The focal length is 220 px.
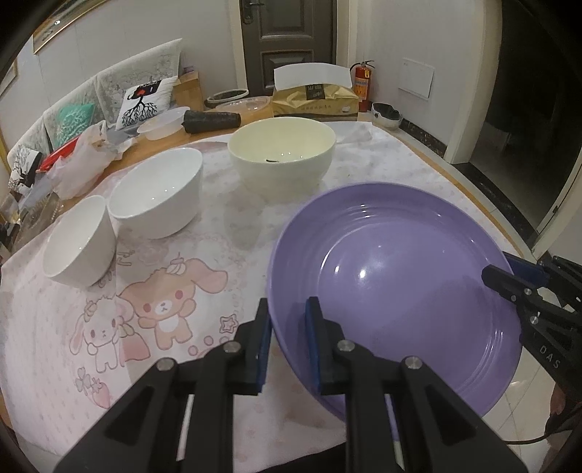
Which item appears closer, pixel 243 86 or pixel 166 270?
pixel 166 270

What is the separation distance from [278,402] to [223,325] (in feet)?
0.238

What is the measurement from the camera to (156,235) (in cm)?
19.9

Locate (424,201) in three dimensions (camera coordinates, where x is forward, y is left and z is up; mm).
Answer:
(178, -126, 42)

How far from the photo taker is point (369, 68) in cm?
136.1

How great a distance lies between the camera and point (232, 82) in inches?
51.79

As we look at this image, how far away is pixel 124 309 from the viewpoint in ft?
0.531

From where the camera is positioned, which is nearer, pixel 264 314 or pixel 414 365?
pixel 414 365

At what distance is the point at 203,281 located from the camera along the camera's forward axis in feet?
0.607

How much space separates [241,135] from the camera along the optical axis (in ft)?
0.771

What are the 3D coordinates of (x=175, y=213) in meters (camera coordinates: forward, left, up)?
(0.187, 0.107, 0.031)

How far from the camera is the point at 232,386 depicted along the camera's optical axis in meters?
0.063

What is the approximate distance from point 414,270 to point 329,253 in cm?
7.4

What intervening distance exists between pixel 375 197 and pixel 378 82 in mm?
1920

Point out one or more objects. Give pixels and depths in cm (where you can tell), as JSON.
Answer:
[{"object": "small white bowl", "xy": [78, 250]}, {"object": "gold tissue box", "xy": [314, 102], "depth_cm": 32.7}, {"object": "pale cartoon-print cloth", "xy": [156, 312], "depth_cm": 16.5}, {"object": "cream bowl", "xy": [282, 153], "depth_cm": 27.9}, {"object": "dark roll", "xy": [211, 121], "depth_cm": 37.4}, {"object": "larger white bowl", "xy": [159, 198]}]

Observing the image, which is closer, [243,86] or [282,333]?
[282,333]

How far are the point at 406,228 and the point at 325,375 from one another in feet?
0.520

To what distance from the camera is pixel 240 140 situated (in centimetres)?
23.3
